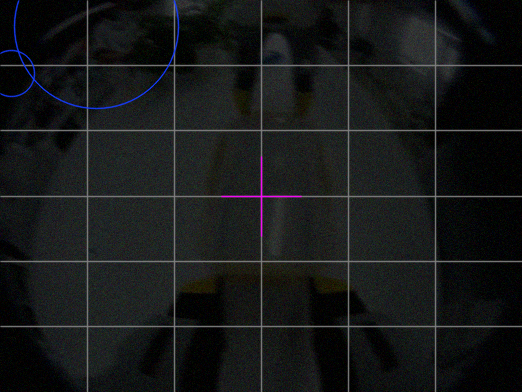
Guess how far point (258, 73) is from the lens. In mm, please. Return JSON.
{"answer_mm": 431}
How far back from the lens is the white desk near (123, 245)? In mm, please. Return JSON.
{"answer_mm": 180}
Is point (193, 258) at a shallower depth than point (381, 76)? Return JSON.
{"answer": true}
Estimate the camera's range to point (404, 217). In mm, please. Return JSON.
{"answer_mm": 205}
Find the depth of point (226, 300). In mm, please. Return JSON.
{"answer_mm": 158}
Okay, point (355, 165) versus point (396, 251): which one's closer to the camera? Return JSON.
{"answer": "point (396, 251)"}
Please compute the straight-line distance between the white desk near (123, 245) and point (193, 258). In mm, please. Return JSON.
{"answer_mm": 125}
